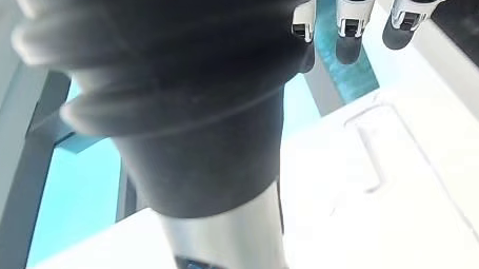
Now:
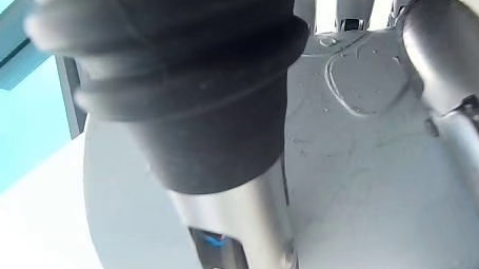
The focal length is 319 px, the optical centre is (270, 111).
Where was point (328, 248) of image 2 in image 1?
out of view
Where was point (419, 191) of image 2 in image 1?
out of view
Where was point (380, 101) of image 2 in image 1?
out of view
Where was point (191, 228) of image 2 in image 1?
on the gripper
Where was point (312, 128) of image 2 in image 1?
out of view
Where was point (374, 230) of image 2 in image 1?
out of view
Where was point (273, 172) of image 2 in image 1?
on the gripper
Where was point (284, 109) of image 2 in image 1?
on the gripper
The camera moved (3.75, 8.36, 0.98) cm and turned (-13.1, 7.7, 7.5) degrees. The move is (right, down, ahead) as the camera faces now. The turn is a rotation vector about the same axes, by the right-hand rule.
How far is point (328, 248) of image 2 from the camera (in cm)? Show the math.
In image 1: out of view, so can't triangulate
Depth by eye: about 8.7 cm
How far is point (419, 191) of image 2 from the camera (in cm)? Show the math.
In image 1: out of view, so can't triangulate
Depth by eye: about 8.5 cm
